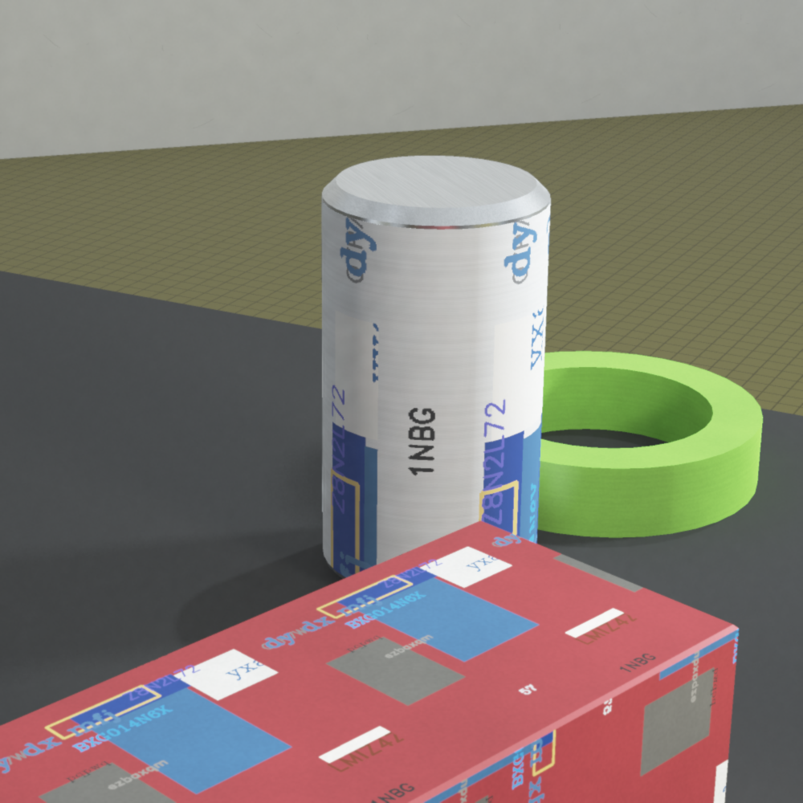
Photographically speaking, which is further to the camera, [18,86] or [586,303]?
[18,86]

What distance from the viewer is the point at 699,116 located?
3.98 m

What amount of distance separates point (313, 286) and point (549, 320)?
14.52 inches

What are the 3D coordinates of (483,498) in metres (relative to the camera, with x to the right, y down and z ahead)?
(0.024, 0.028, 0.574)

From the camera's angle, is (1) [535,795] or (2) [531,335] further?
(2) [531,335]

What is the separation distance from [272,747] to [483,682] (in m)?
0.04

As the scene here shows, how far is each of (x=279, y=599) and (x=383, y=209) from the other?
0.408 feet

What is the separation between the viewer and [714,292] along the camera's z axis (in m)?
2.92

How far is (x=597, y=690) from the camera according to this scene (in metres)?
0.35

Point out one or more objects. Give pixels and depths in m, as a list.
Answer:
- can (430, 353): 0.555 m

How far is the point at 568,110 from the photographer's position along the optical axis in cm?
393.0

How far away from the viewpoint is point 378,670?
1.159ft

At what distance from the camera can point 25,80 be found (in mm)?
3565

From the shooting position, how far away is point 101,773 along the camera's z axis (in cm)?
32.0

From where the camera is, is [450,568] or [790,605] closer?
[450,568]

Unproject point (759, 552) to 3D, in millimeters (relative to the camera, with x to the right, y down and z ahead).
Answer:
(113, 48, 624)

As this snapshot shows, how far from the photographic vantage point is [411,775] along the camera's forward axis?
0.32 metres
